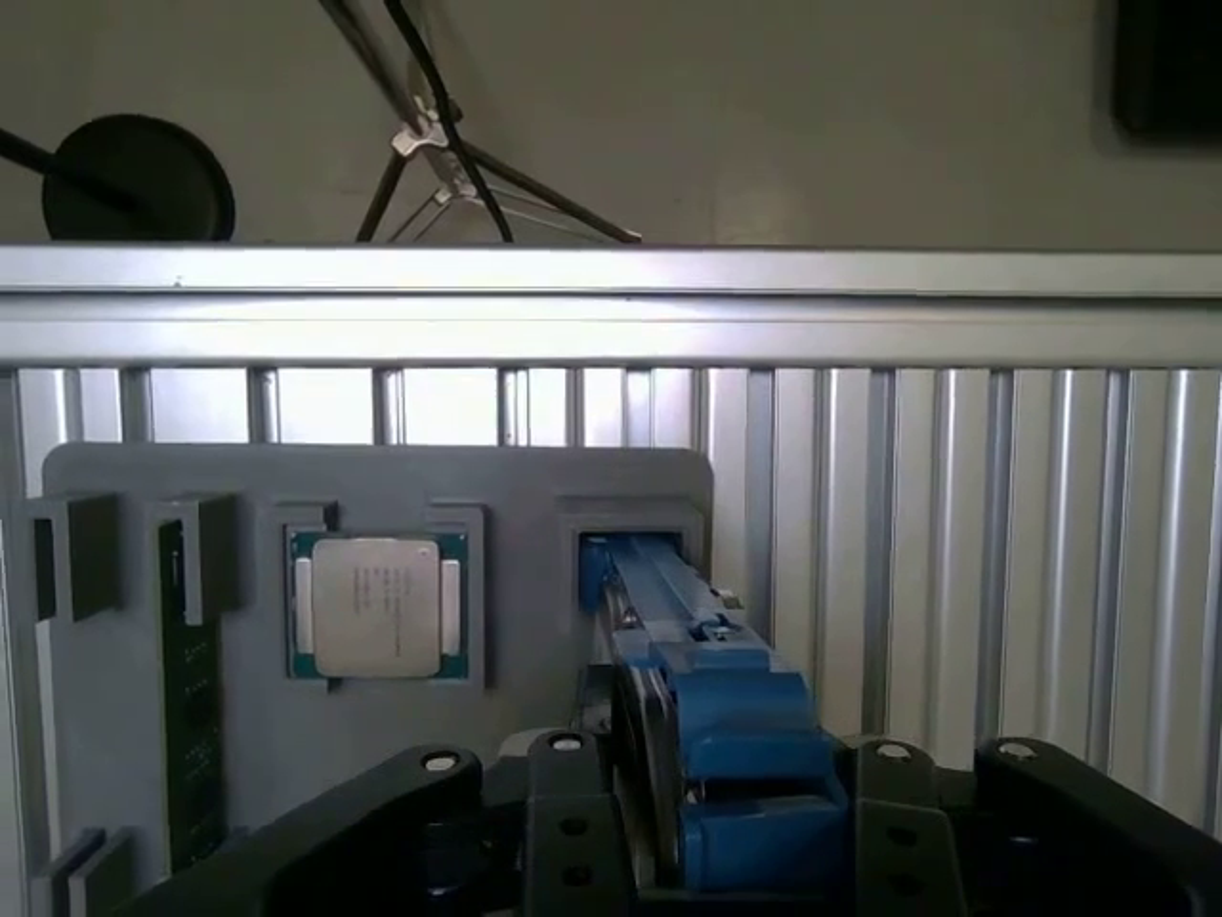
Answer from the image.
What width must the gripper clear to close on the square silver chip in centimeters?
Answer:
3.8
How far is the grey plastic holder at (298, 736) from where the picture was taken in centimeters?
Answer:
24.0
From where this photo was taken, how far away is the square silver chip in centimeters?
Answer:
22.5
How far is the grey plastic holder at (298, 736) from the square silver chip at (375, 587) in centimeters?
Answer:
6.0
